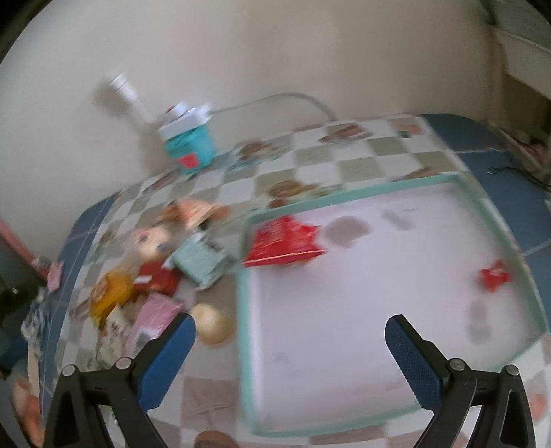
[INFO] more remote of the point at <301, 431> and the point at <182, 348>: point at <301, 431>
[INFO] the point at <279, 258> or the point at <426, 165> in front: point at <279, 258>
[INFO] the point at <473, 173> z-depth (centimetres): 25.8
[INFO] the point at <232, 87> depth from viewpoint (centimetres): 40.4
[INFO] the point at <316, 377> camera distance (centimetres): 16.1
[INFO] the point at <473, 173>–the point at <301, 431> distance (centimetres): 41.0
